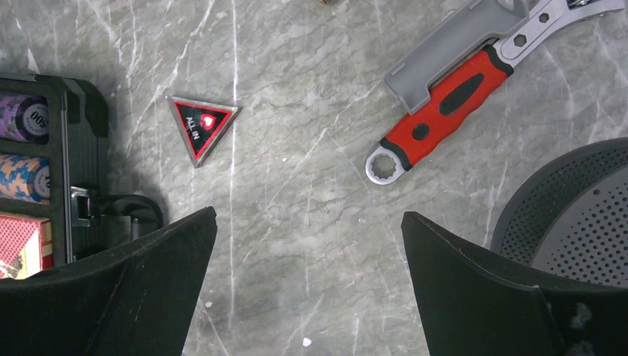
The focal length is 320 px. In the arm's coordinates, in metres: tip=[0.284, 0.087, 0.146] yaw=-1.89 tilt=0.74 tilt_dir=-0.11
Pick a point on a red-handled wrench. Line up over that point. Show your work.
Red-handled wrench: at (461, 93)
Going straight down, the gripper lands at: (343, 175)
Offset right in the image ≈ 0.090 m
Offset up in the image ≈ 0.068 m
Image right, in the arm's axes = (cos(yaw), sin(yaw)) = (cos(-1.89), sin(-1.89)) = (-0.314, -0.949)
Image up, in the arm's axes = (-sin(yaw), cos(yaw)) = (0.949, -0.314)
Move = offset right × image right + offset up × image up = 0.090 × (-0.314, -0.949) + 0.068 × (0.949, -0.314) = (0.036, -0.107) m
Target = tip + move = (0.284, 0.087) + (0.036, -0.107) = (0.320, -0.020) m
Length of the move = √(0.036² + (-0.107)²) = 0.113 m
Lined up before the move (within 0.02 m)? 0.113 ≥ 0.02, so no
